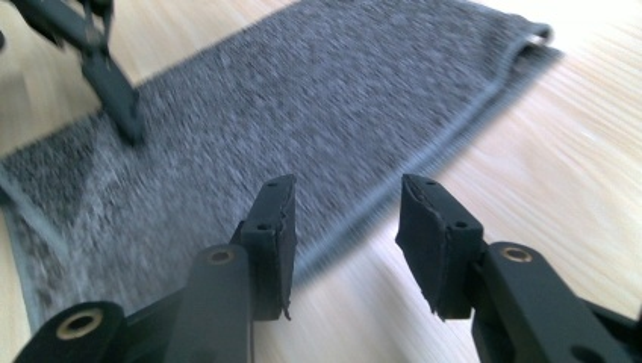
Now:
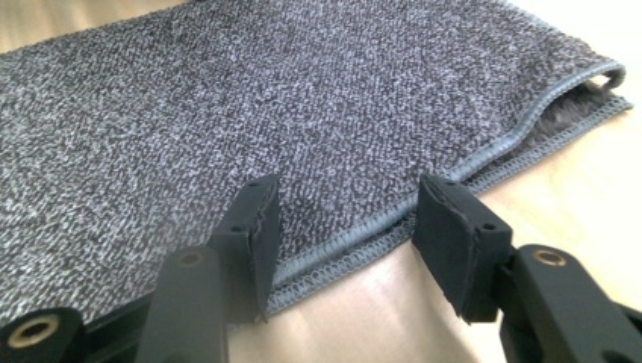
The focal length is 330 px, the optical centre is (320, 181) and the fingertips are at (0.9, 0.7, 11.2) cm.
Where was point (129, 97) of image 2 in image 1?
[206, 117]
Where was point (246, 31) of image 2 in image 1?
[277, 52]
